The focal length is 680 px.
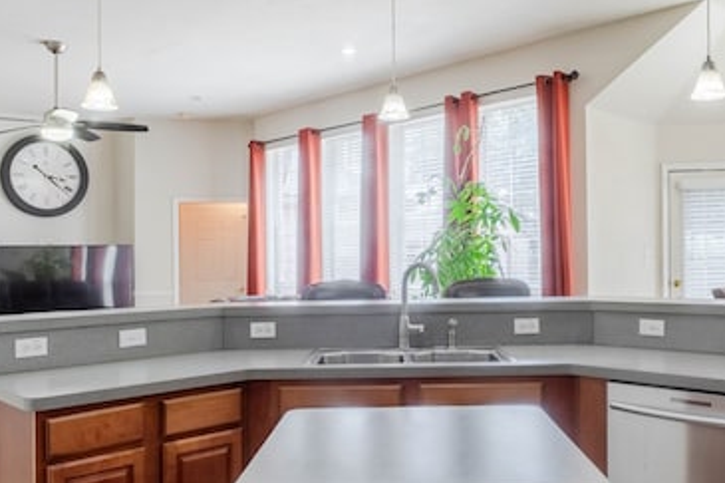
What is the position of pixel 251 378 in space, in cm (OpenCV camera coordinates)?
(-43, 54, 270)

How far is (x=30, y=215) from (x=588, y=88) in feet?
20.1

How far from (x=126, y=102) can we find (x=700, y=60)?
18.4 ft

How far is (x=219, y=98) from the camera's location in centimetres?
736

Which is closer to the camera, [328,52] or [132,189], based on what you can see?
[328,52]

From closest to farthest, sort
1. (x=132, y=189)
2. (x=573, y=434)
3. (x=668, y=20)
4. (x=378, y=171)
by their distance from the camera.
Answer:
1. (x=573, y=434)
2. (x=668, y=20)
3. (x=378, y=171)
4. (x=132, y=189)

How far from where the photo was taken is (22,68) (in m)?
6.13

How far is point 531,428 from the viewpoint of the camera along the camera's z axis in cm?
158

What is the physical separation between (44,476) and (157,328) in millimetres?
955

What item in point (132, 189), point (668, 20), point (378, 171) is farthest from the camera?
point (132, 189)

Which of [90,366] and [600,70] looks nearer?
[90,366]

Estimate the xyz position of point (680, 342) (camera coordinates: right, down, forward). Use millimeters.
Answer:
(1386, 442, 2924)

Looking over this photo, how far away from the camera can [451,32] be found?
5225 mm

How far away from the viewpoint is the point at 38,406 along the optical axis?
219 cm

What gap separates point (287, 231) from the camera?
8027mm

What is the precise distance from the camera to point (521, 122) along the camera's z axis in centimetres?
574

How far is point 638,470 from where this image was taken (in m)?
2.44

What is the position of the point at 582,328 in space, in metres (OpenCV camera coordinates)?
(1.06, 0.42, 3.23)

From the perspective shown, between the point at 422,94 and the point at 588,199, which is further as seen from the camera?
the point at 422,94

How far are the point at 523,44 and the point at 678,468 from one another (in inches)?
158

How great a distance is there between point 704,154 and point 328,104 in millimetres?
3725

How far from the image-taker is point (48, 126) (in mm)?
4756

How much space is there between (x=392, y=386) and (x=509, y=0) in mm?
2998
